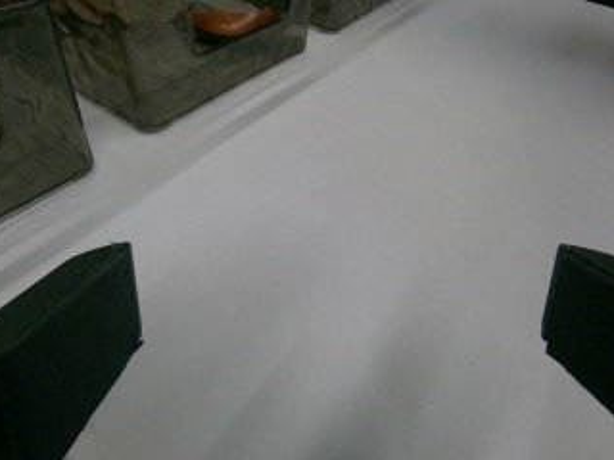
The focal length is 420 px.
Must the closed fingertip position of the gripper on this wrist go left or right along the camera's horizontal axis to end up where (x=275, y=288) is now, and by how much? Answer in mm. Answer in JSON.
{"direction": "left", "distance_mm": 21}

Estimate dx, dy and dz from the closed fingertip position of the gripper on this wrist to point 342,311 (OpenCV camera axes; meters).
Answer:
(0.005, 0.025, 0.051)

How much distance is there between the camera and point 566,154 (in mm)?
258

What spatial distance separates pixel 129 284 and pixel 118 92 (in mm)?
165

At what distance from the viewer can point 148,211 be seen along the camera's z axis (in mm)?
187

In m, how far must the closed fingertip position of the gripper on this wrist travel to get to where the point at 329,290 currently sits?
0.059

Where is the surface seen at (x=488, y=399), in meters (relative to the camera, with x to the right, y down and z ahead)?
(0.064, 0.060, 0.147)

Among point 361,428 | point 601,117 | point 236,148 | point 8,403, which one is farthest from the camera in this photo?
point 601,117

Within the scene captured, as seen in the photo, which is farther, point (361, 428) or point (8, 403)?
point (361, 428)

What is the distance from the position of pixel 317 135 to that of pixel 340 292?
107mm

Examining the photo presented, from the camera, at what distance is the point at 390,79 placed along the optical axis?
11.61 inches

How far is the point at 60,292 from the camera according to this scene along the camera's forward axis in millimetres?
67

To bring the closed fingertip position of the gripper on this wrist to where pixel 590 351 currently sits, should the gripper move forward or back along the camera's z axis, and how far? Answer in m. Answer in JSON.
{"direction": "back", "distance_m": 0.037}

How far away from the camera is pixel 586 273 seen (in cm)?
7.7

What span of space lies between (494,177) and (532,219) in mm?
33

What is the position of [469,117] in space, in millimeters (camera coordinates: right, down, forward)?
(106, -74, 273)

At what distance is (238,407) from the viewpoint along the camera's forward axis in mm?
136

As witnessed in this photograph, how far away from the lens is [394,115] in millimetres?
264

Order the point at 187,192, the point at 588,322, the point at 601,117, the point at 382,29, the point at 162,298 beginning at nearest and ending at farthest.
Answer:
the point at 588,322 < the point at 162,298 < the point at 187,192 < the point at 601,117 < the point at 382,29

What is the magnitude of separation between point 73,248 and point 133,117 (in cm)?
8.2

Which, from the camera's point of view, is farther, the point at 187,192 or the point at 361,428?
the point at 187,192

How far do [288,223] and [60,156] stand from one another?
10.4cm

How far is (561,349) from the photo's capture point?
0.274 feet

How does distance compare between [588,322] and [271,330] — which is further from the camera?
[271,330]

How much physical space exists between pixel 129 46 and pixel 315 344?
0.154m

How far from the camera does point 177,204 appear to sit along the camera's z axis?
0.192 m

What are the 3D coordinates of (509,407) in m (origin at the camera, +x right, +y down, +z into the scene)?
(0.071, 0.063, 0.146)
